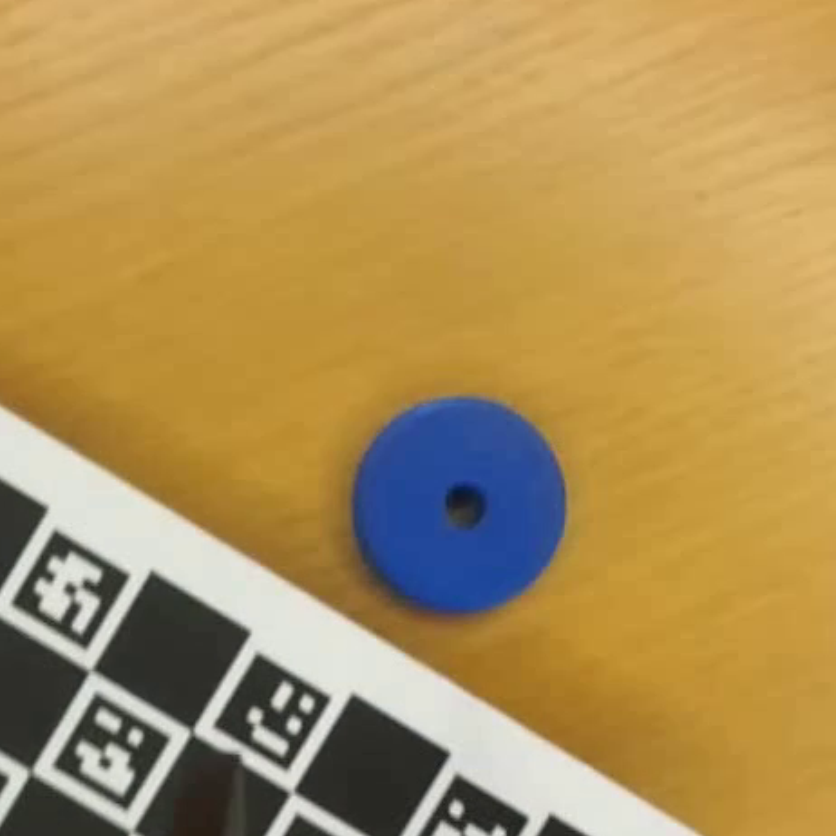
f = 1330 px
The blue token is roughly 1.5 in across.
The depth of the blue token is 9.1 in.
